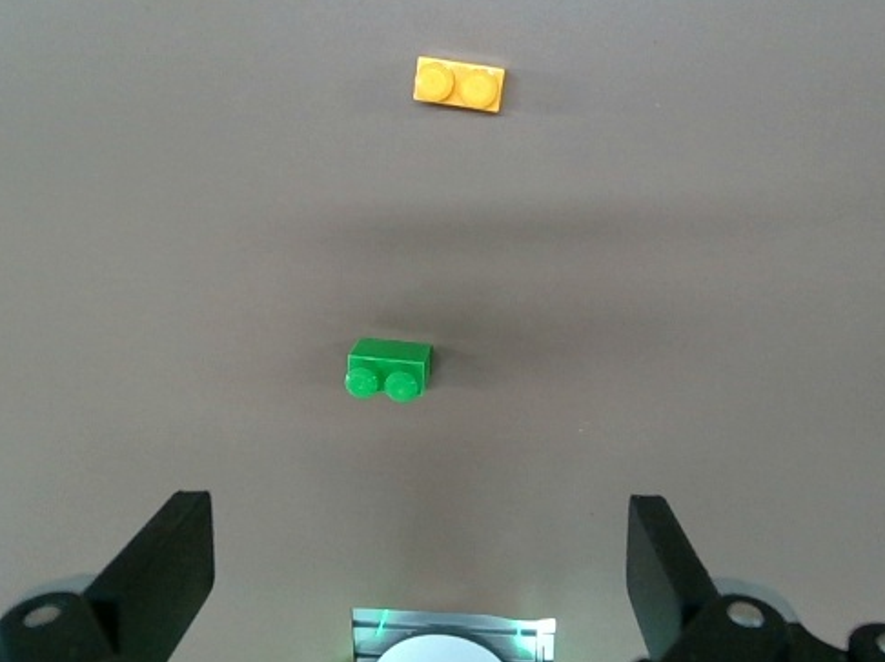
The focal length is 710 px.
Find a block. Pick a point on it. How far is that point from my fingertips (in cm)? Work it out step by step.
Where the fingertips would meet: pixel (423, 510), depth ≈ 16.4 cm
Block: pixel (383, 364), depth ≈ 56.4 cm
Ahead = object depth - fingertip depth = 56.4 - 16.4 = 40.0 cm
Right of the fingertips ≈ -5.7 cm
Down from the fingertips ≈ 3.4 cm
Straight-line distance = √(ahead² + right² + down²) = √(40.0² + (-5.7)² + 3.4²) = 40.5 cm
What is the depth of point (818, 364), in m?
0.573
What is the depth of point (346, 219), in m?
0.572
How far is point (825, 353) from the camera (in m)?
0.571
